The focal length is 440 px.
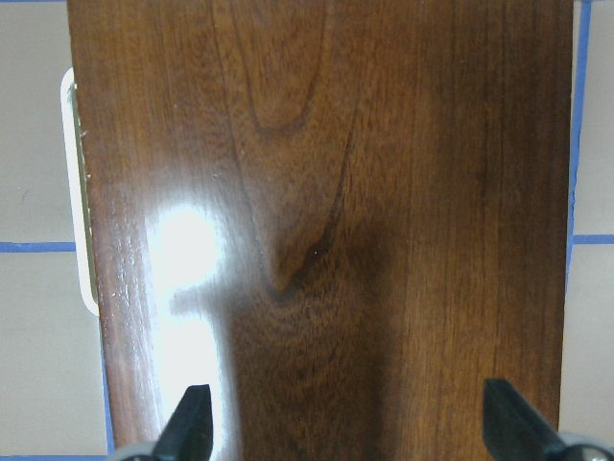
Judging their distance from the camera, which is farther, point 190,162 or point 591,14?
point 591,14

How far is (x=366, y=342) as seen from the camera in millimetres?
254

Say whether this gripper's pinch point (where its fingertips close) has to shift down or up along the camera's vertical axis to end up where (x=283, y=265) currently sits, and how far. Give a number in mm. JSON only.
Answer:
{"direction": "up", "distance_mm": 39}

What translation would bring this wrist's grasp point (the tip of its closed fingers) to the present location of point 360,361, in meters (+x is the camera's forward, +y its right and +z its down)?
(0.095, 0.017, 0.017)

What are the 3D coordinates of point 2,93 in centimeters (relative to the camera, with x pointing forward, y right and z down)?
(43.4, -30.1, -13.6)

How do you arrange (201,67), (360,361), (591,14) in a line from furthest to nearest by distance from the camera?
(591,14) > (360,361) > (201,67)

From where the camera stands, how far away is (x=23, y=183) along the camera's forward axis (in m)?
0.446

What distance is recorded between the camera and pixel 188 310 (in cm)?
24.7

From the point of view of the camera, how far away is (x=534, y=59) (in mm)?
235

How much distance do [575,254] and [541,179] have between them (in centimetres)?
26.9

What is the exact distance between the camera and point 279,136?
0.236 metres

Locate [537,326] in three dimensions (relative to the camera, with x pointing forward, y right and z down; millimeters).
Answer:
(255, 131, 54)

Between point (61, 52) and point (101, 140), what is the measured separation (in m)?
0.269

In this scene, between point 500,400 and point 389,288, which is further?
point 389,288

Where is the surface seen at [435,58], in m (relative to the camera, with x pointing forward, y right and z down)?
(0.233, 0.066, -0.091)

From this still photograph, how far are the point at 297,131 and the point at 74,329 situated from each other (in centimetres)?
36.8

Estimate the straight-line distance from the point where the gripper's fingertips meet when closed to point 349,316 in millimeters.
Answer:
92

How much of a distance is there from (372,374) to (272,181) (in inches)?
4.87

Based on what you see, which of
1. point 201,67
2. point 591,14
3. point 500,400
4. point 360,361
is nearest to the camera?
point 500,400

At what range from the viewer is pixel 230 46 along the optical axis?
9.02 inches

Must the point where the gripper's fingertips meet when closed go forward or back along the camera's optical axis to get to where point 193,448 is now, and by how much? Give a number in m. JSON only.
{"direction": "back", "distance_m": 0.037}

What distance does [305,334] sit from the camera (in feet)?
0.826

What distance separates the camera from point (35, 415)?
478 millimetres

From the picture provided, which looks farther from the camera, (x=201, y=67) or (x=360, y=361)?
(x=360, y=361)

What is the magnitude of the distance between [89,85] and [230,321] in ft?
0.474

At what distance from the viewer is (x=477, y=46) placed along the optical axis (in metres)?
0.233
